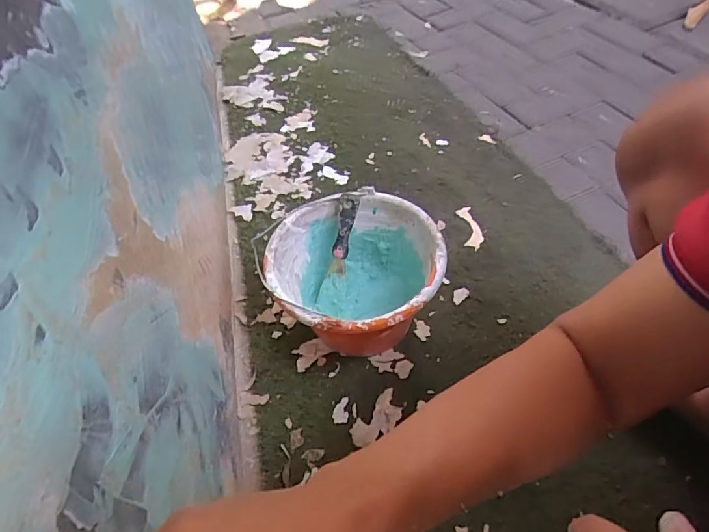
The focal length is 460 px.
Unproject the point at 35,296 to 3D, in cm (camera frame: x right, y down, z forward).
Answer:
(-18.9, 1.8, 27.3)

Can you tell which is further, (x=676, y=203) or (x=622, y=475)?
(x=622, y=475)

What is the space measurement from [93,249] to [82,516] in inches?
7.39

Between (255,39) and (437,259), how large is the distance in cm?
126.9

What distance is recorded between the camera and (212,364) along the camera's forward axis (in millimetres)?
589

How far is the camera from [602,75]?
1259 mm

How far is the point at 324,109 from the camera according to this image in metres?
1.153

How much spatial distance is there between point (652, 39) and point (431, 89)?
2.385 ft

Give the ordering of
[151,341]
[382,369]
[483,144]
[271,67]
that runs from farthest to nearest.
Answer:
[271,67], [483,144], [382,369], [151,341]

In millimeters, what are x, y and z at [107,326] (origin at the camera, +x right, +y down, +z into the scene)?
(-188, 46, 351)

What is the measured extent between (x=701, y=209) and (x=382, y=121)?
34.36 inches

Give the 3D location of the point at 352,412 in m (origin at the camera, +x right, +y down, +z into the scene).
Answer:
(-0.002, 0.206, 0.646)

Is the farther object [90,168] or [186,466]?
[186,466]

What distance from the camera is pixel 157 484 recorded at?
1.205ft

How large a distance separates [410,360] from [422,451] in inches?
16.58

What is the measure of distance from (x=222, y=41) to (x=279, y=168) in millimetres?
941

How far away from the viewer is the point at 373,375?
68.4cm

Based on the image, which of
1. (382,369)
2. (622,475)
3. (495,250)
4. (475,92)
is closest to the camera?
(622,475)

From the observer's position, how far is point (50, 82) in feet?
1.155

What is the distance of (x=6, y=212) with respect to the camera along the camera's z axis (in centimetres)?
26.7

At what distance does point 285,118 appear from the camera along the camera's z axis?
1156 mm

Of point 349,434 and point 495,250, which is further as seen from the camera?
point 495,250

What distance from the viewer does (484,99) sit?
1.156 metres
